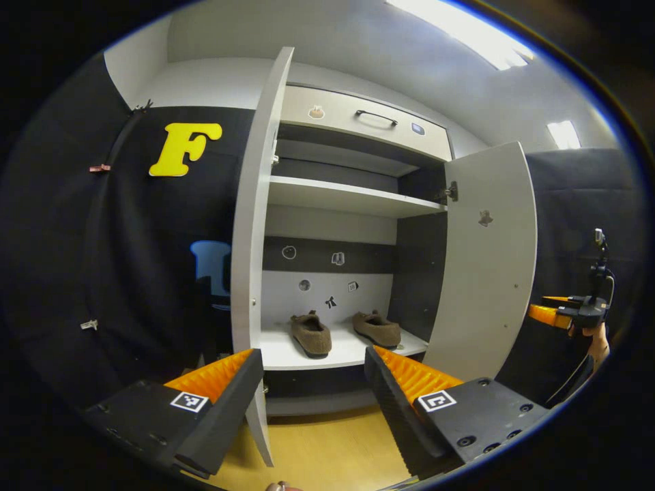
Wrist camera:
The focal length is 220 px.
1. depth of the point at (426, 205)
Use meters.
0.547
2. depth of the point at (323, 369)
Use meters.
0.670
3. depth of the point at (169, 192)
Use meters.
0.719
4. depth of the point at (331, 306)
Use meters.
0.750
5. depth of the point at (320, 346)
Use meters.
0.500
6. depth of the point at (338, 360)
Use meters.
0.487
